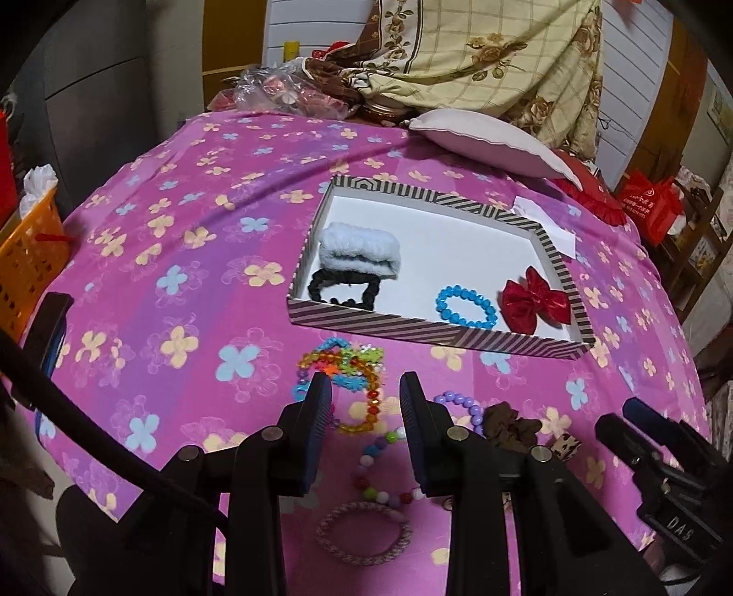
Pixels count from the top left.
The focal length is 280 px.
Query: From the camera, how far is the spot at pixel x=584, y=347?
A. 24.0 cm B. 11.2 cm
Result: A
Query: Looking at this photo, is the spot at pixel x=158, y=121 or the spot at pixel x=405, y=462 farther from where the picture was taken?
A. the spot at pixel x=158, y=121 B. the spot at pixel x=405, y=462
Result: A
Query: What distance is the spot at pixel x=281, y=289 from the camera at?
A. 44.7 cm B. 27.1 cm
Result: B
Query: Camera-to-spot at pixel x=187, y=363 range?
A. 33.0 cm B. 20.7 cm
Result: B
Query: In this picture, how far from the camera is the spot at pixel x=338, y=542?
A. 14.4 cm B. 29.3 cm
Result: A
